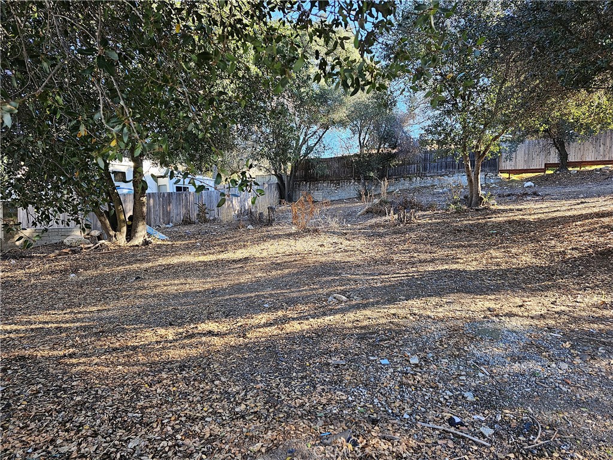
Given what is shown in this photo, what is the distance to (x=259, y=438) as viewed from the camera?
175 cm

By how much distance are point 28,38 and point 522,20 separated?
6.59m

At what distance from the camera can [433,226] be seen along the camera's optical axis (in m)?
8.18

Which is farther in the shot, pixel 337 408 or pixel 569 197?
pixel 569 197

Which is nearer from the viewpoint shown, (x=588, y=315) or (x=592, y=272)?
(x=588, y=315)

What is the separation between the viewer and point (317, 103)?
10.7m

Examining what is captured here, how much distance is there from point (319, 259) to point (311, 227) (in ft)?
10.1

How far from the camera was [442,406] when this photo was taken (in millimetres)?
1979

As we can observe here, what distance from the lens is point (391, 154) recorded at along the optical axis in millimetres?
17562

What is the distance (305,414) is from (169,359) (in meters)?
1.32

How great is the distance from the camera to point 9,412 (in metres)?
1.96

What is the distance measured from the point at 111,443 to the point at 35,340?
6.94 feet

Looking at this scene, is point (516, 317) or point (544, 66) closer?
point (516, 317)

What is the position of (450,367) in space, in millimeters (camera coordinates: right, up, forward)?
(1042, -994, 2391)

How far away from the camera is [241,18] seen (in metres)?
2.18

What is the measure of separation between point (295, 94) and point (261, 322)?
738 centimetres

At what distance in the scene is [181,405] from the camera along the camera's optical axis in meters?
2.04

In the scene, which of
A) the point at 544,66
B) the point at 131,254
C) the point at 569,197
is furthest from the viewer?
the point at 569,197

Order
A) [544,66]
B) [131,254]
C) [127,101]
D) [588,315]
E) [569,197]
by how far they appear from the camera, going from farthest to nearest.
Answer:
[569,197] → [131,254] → [544,66] → [588,315] → [127,101]

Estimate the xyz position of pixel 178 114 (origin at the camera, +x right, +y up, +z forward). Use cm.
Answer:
(-85, 77, 220)

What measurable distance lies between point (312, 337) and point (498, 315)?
6.09 ft

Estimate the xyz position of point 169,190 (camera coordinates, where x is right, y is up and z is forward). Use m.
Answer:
(-8.10, 2.35, 19.47)

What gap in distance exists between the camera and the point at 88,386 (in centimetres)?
228
